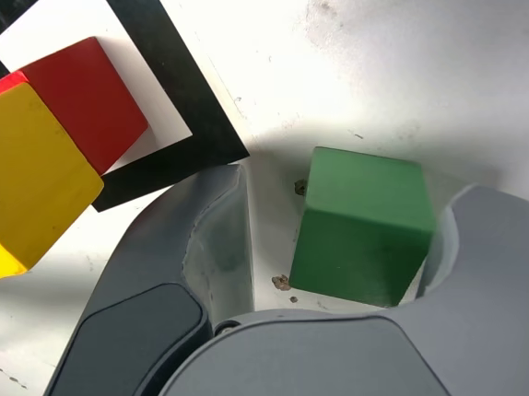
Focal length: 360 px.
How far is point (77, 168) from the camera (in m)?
0.12
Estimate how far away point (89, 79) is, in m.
0.13
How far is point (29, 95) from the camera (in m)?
0.11
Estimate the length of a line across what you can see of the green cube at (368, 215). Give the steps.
True span ≈ 5.4 cm
Edge pixels: (353, 299), (380, 156)
Span in pixels = sqrt((380 - 353)^2 + (299 - 156)^2) = 146 px
